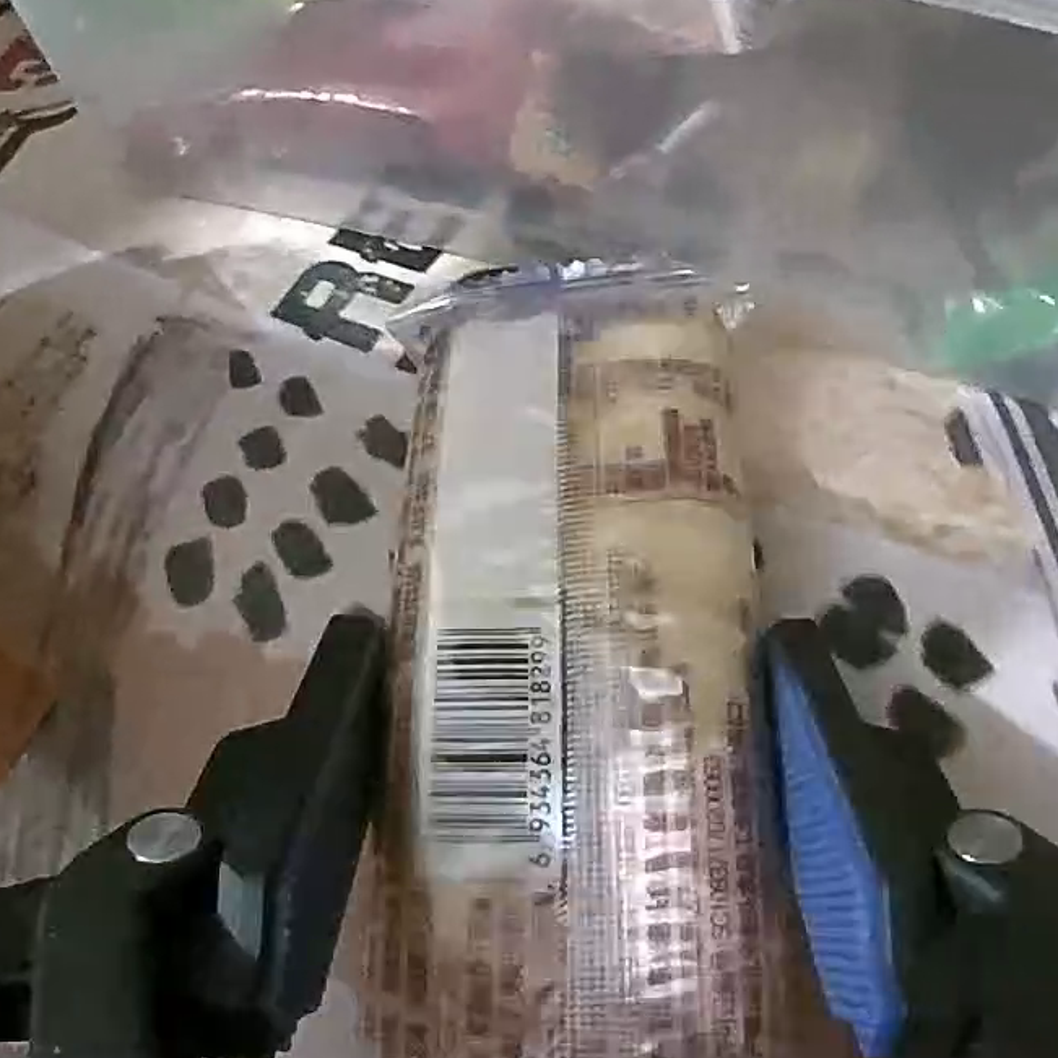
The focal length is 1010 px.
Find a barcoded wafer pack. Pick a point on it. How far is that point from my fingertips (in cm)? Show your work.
Where the fingertips would meet: at (575, 685), depth ≈ 12.9 cm
Barcoded wafer pack: at (579, 936), depth ≈ 8.8 cm
Forward = object depth - fingertip depth = 8.8 - 12.9 = -4.1 cm
Right of the fingertips ≈ 0.0 cm
Down from the fingertips ≈ 1.4 cm
Total distance = sqrt(forward^2 + right^2 + down^2) = sqrt((-4.1)^2 + 0.0^2 + 1.4^2) = 4.3 cm
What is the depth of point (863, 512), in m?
0.139
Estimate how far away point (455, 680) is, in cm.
10.5
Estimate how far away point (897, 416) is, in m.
0.148
